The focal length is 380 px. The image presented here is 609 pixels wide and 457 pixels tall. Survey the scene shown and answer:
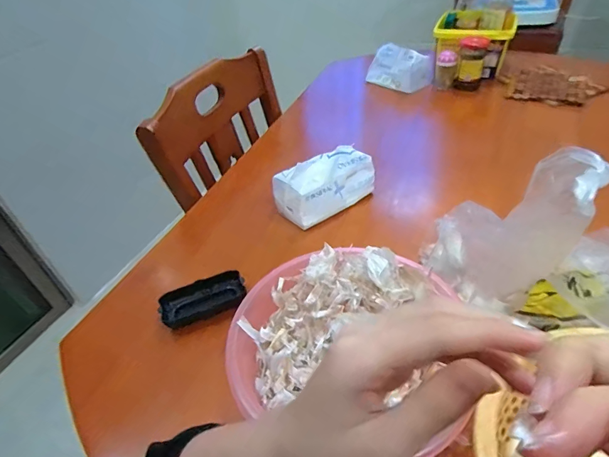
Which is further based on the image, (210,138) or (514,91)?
(514,91)

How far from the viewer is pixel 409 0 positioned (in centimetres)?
181.4

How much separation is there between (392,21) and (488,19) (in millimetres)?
1033

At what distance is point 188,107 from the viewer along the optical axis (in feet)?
2.500

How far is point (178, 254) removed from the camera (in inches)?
24.60

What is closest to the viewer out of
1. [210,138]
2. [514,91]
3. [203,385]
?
[203,385]

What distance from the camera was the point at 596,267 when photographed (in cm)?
38.0

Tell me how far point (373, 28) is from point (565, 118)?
1.473 meters

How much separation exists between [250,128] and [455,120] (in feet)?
1.655

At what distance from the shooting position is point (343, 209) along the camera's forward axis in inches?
25.96

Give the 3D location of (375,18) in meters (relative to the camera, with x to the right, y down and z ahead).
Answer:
(0.367, -1.092, 1.977)

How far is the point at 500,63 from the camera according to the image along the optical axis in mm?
989

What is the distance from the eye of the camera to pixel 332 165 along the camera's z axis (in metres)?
0.632

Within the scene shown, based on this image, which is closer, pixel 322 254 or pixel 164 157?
pixel 322 254

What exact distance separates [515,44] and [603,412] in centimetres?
135.5

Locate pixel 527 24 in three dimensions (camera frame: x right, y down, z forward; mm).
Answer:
(674, -616, 1149)

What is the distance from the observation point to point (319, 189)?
1.982ft

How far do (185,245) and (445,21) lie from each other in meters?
0.936

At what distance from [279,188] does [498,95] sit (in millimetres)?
657

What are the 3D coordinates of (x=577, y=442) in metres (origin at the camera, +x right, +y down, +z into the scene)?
(0.063, 0.049, 0.088)

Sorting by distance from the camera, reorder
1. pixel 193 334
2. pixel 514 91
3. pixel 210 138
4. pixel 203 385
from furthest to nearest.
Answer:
pixel 514 91 > pixel 210 138 > pixel 193 334 > pixel 203 385

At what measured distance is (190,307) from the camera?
20.36 inches

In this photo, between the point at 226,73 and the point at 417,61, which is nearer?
the point at 226,73
